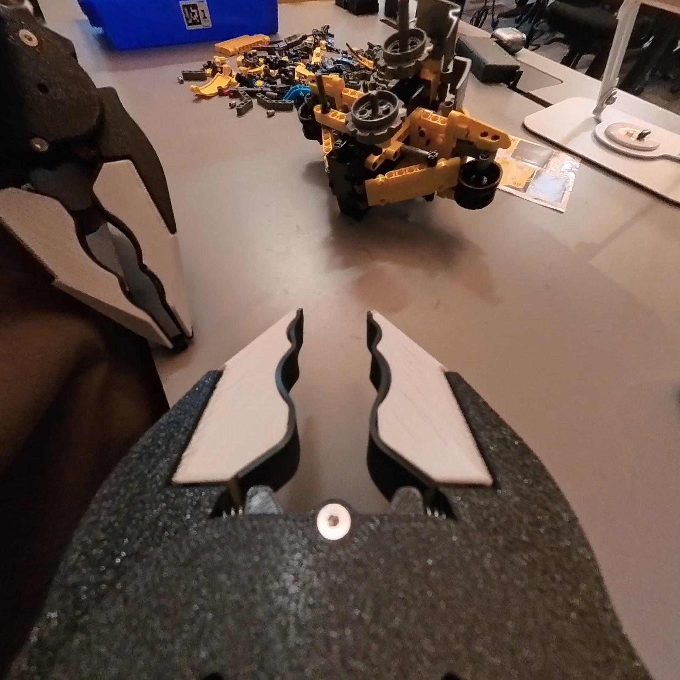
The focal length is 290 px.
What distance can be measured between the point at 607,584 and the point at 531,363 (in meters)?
0.119

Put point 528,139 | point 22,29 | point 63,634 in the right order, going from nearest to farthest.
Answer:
1. point 63,634
2. point 22,29
3. point 528,139

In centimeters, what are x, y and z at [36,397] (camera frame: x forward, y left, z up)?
(13.9, 14.8, -2.8)

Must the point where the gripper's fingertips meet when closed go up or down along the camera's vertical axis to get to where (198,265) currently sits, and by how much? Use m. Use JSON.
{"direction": "up", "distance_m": 0.046}

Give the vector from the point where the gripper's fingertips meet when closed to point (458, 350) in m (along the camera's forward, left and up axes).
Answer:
(0.050, -0.084, -0.022)

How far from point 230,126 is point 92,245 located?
8.69 inches

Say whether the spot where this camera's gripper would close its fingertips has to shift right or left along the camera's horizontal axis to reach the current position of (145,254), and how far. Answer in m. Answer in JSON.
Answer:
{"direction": "left", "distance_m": 0.111}

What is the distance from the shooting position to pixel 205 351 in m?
0.192

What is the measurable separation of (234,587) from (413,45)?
0.999ft

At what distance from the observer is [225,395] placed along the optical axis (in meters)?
0.084

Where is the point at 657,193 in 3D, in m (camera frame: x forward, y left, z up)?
(0.313, -0.348, 0.160)

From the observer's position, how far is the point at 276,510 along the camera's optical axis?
0.191 ft

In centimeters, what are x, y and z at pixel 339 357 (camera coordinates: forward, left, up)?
(19.5, 0.0, -1.2)

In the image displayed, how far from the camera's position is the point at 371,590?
0.044m

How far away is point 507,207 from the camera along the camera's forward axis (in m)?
0.291

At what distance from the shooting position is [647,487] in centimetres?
16.3

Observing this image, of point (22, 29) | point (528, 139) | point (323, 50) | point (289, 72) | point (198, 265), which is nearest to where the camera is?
point (22, 29)

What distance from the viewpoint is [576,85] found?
0.464 meters

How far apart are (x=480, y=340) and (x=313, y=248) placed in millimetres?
154

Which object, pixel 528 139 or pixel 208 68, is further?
pixel 208 68

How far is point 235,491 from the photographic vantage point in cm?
6.2

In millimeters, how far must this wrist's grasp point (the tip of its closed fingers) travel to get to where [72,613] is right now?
129

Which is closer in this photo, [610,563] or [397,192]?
[610,563]

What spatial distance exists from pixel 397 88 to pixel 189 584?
305 mm

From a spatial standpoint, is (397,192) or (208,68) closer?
(397,192)

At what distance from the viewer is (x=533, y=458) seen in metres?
0.067

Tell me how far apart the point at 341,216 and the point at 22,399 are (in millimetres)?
249
